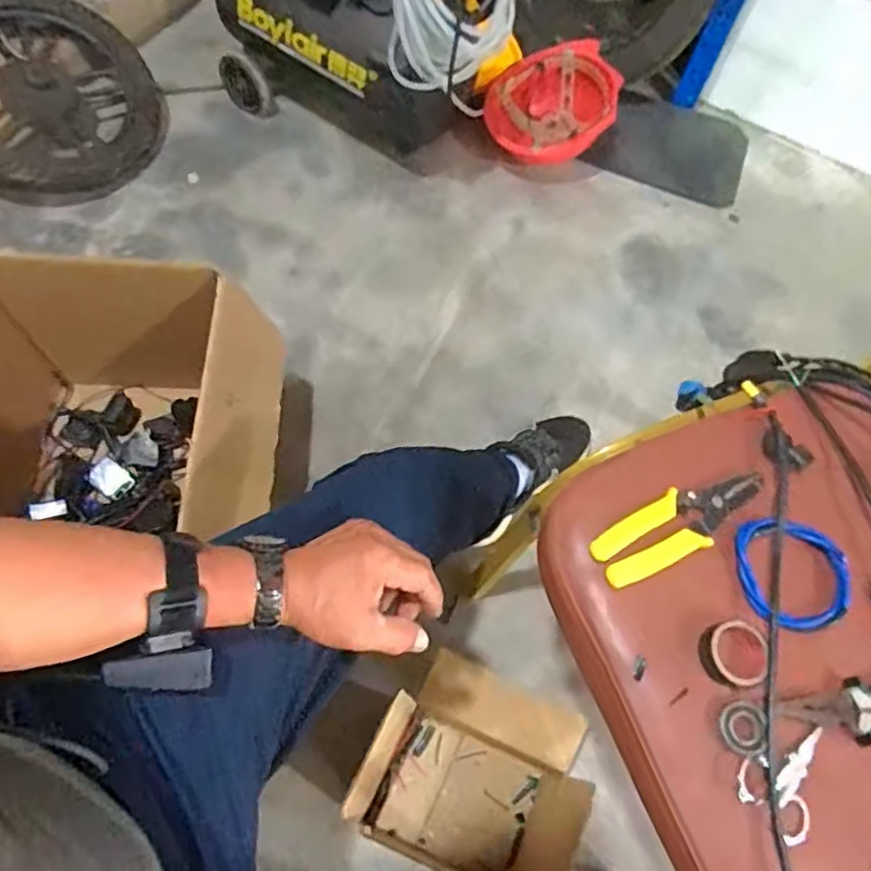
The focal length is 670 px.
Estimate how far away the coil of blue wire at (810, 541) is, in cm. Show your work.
Edges: (736, 576), (850, 576)
Physical size ≈ 8.9 cm
Apparent size = 850 − 736 = 114 px
Distance = focal length × physical size ÷ apparent size = 670 × 8.9 ÷ 114 = 52.3 cm
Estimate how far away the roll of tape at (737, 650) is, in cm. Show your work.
Edges: (732, 619), (732, 688)
Physical size ≈ 5.0 cm
Apparent size = 688 − 619 = 69 px
Distance = focal length × physical size ÷ apparent size = 670 × 5.0 ÷ 69 = 48.6 cm
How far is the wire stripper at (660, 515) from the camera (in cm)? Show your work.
Edges: (604, 573), (758, 474)
Physical size ≈ 14.7 cm
Apparent size = √((758 − 604)² + (573 − 474)²) = 183 px
Distance = focal length × physical size ÷ apparent size = 670 × 14.7 ÷ 183 = 53.8 cm
